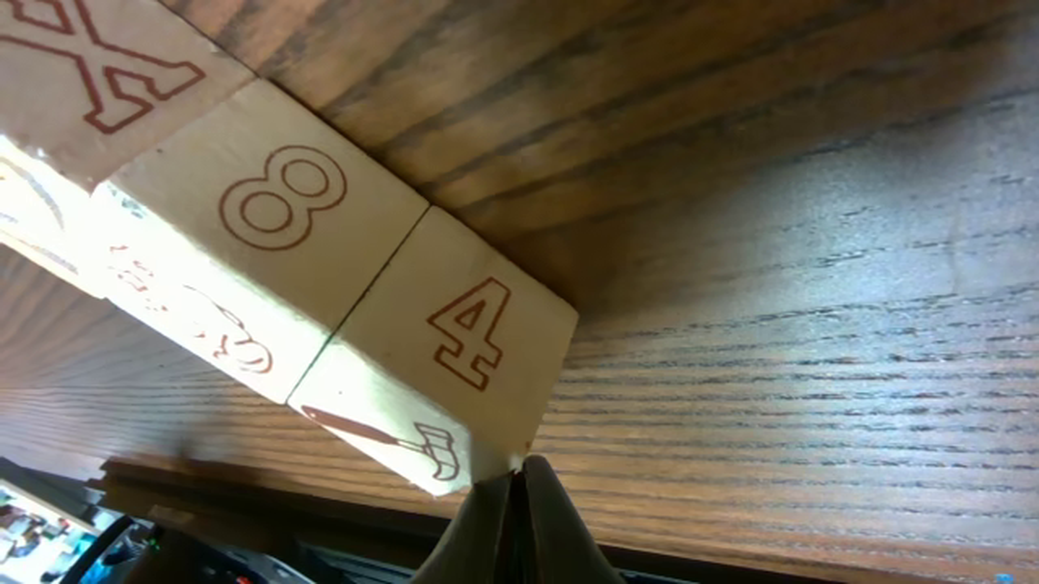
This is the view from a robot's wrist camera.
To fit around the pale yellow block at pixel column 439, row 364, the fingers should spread 3.1 cm.
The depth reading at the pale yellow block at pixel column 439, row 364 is 7.4 cm.
